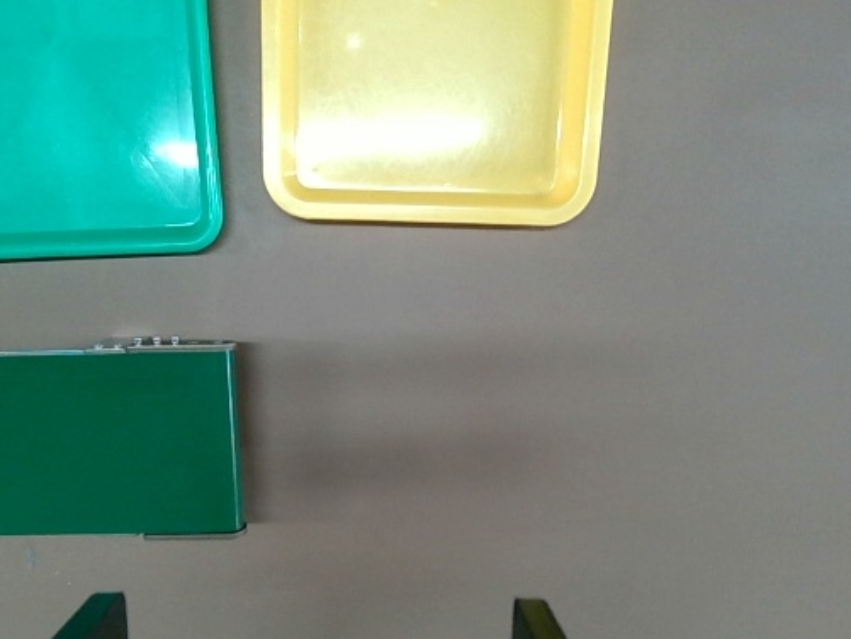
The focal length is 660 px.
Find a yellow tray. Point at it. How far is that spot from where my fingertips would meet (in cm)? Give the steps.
Where the fingertips would meet: pixel (326, 614), depth ≈ 16.4 cm
Yellow tray: pixel (435, 90), depth ≈ 52.7 cm
Ahead = object depth − fingertip depth = 52.7 − 16.4 = 36.3 cm
Right of the fingertips ≈ 6.4 cm
Down from the fingertips ≈ -28.8 cm
Total distance = √(ahead² + right² + down²) = √(36.3² + 6.4² + (-28.8)²) = 46.8 cm
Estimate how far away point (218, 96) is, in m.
0.526
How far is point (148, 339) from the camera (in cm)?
56.5
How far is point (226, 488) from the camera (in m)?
0.531
